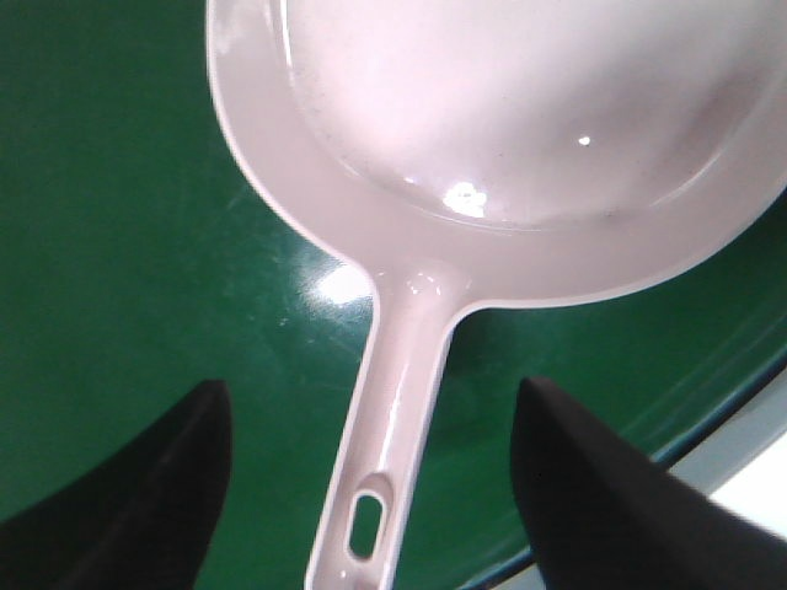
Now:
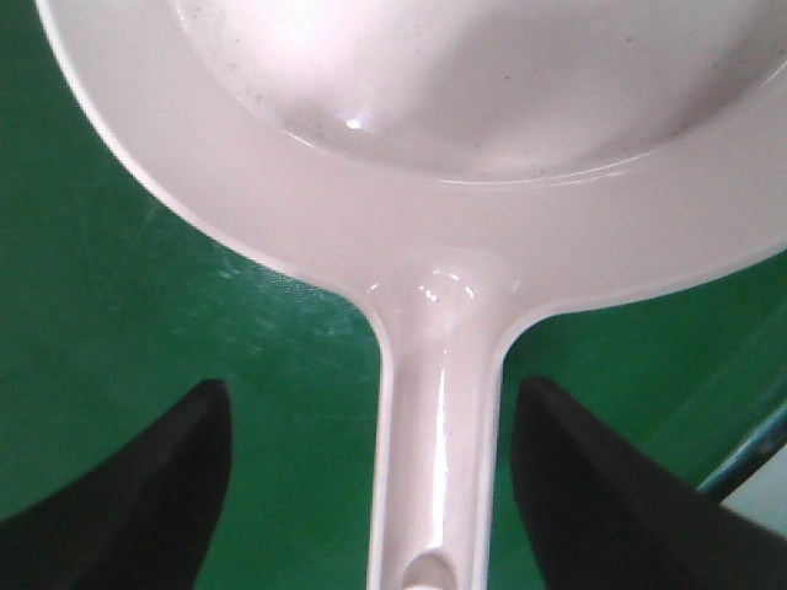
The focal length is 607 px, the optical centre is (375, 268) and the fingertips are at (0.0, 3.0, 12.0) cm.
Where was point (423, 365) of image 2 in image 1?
[398, 336]
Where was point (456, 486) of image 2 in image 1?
[405, 426]
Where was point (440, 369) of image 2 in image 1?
[409, 341]
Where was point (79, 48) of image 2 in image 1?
[227, 86]
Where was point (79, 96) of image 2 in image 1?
[220, 116]
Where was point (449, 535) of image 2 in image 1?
[394, 461]
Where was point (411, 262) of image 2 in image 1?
[405, 263]
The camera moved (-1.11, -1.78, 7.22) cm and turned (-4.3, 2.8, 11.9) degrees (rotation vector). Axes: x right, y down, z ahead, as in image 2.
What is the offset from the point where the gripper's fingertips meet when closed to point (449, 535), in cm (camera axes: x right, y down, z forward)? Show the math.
Match in image 1: (394, 461)
Lens distortion: small
Without the rotation = (394, 461) rotated by (4.3, -2.8, -11.9) degrees = (398, 407)
Parallax in y = 407 - 535 = -128 px
Pixels from centre = 407 - 268 = 139 px
Depth = (focal length * move down - pixels from centre * move ahead) / parallax = (607 * (-1.78) - 139 * 7.22) / (-128) = (-1080.46 - 1003.58) / (-128) = -2084.04 / (-128) = 16.3 cm
Right of the camera = (x - centre x) * depth / focal length = (449 - 375) * 16.3 / 607 = 2.0 cm
Down from the camera = (y - centre y) * depth / focal length = (535 - 268) * 16.3 / 607 = 7.2 cm
Offset = (right, down, depth) - fingertips = (2.0, 7.2, 16.3) - (0.0, 3.0, 12.0) = (2.0, 4.2, 4.3) cm
Would closing now pinch that exact spot? no
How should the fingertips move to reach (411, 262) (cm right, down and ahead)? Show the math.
Match in image 1: (405, 263)
Lens distortion: small
Without the rotation = (405, 263) rotated by (4.3, -2.8, -11.9) degrees = (369, 215)
Parallax in y = 215 - 262 = -47 px
Pixels from centre = 215 - 268 = -53 px
Depth = (focal length * move down - pixels from centre * move ahead) / parallax = (607 * (-1.78) - (-53) * 7.22) / (-47) = (-1080.46 - (-382.66)) / (-47) = -697.8 / (-47) = 14.8 cm
Right of the camera = (x - centre x) * depth / focal length = (411 - 375) * 14.8 / 607 = 0.9 cm
Down from the camera = (y - centre y) * depth / focal length = (262 - 268) * 14.8 / 607 = -0.1 cm
Offset = (right, down, depth) - fingertips = (0.9, -0.1, 14.8) - (0.0, 3.0, 12.0) = (0.9, -3.1, 2.8) cm
Would closing now pinch that exact spot? no
